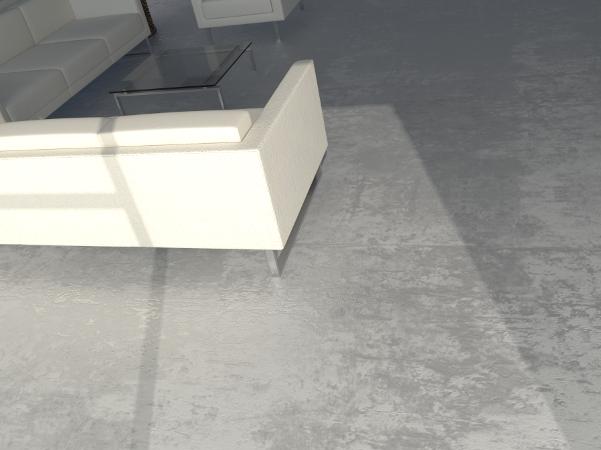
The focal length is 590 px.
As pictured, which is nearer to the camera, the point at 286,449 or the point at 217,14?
the point at 286,449

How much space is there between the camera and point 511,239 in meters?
2.30

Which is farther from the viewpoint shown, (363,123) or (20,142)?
(363,123)

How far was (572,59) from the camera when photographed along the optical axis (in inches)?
137

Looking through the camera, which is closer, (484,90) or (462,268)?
(462,268)

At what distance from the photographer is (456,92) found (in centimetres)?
341

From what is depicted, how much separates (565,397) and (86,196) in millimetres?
1825

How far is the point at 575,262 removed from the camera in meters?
2.13

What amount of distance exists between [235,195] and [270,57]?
2.58m

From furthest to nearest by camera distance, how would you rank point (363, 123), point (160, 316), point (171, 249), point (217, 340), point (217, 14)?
point (217, 14)
point (363, 123)
point (171, 249)
point (160, 316)
point (217, 340)

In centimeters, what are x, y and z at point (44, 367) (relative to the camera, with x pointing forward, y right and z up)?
(220, -94, -52)

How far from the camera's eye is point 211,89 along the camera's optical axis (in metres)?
3.75

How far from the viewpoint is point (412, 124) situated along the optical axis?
10.5 ft

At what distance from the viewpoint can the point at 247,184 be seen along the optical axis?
2.10 m

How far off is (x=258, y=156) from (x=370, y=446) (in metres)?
0.98

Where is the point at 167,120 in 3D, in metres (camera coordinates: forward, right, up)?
(2.17, -0.49, 0.38)

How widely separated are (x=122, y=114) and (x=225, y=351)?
247 cm

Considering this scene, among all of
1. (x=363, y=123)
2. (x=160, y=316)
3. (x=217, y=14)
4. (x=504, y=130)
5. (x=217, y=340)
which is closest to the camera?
(x=217, y=340)

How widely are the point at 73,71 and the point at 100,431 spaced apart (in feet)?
9.48

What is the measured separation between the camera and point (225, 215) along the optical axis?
7.27 ft

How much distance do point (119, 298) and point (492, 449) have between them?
1545 mm

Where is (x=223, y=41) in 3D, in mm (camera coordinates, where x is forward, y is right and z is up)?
(4973, -643, 1540)

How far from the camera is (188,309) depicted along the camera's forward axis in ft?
7.58
